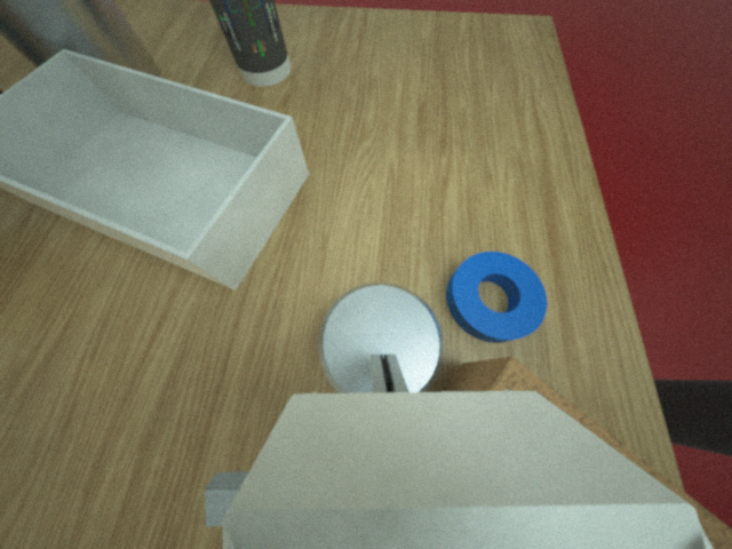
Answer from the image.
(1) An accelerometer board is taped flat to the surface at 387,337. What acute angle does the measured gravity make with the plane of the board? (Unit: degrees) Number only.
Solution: 90
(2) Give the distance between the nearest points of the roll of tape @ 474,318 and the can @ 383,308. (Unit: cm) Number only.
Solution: 2.2
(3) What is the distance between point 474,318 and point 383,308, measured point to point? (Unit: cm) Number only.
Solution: 7.0
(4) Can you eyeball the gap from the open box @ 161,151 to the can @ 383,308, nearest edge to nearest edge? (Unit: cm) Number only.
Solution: 8.9
